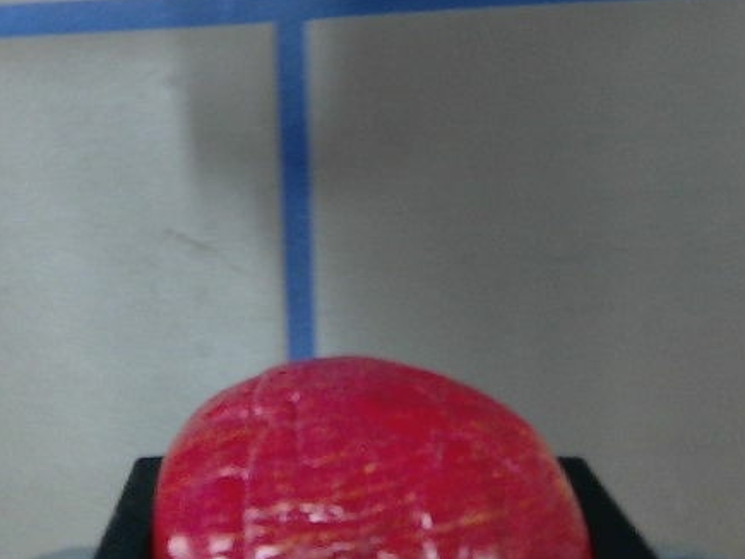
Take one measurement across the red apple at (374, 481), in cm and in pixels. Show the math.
Real size ≈ 7.0 cm
Opposite edges: (160, 481), (566, 481)
Size in the image = 566 − 160 = 406 px
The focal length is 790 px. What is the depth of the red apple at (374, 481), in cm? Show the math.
Depth = focal length × real size / size in the image = 790 × 7.0 / 406 = 13.6 cm
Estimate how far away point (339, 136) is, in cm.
25.6
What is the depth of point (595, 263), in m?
0.272
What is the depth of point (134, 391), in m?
0.280
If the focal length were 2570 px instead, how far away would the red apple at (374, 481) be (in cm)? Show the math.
Depth = focal length × real size / size in the image = 2570 × 7.0 / 406 = 44.3 cm
